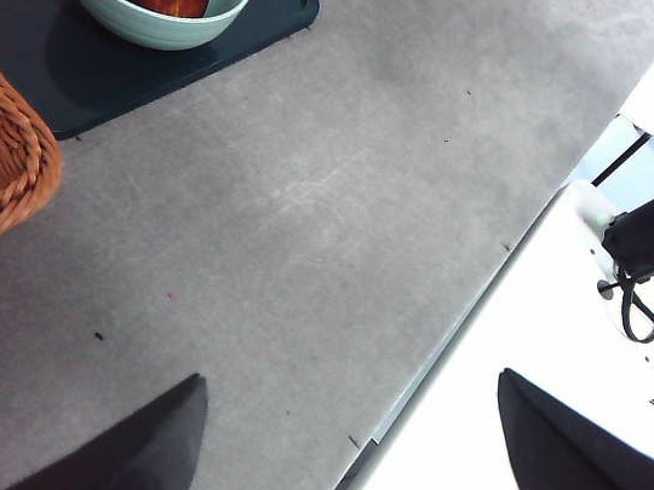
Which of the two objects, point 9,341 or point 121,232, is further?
point 121,232

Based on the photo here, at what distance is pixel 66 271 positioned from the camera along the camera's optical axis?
0.309m

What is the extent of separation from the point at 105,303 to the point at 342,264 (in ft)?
0.502

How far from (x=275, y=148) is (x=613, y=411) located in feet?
1.112

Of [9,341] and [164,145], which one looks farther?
[164,145]

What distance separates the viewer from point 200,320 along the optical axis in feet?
1.076

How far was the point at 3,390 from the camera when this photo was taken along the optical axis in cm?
27.4

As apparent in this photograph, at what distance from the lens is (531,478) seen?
101mm

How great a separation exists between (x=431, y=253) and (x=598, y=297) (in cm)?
17.7

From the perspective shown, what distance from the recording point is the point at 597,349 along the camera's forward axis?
0.454m

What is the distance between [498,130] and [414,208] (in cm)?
15.1

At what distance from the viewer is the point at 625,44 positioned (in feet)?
2.321

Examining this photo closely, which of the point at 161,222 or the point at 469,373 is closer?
the point at 161,222

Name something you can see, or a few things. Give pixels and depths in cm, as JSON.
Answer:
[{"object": "bowl", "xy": [158, 18], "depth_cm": 33.8}]

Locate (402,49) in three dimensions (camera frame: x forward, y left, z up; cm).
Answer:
(51.0, -7.0, 18.1)

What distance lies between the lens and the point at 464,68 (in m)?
0.537

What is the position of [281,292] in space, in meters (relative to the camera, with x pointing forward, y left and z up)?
(0.357, 0.029, -0.031)

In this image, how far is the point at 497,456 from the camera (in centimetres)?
37.2
